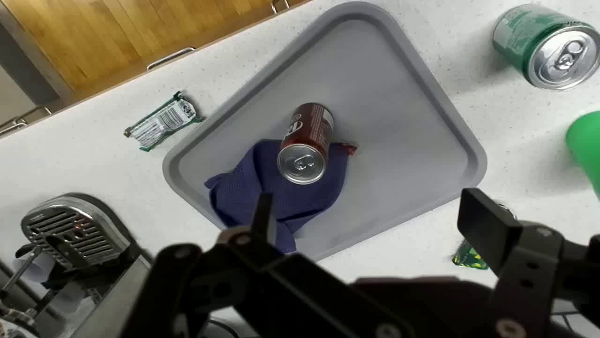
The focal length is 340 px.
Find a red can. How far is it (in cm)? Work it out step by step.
Position in the image: (307, 140)
Endpoints: (283, 138), (329, 148)
Span in the image = sqrt((329 - 283)**2 + (148 - 138)**2) = 47 px
Real span ~ 5.2 cm
Depth = focal length * real span / span in the image = 340 * 5.2 / 47 = 37.6 cm
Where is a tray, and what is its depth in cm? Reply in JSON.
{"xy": [398, 131], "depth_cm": 45.0}
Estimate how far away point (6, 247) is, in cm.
76.0
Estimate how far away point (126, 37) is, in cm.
135.8
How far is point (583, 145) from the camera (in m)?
0.385
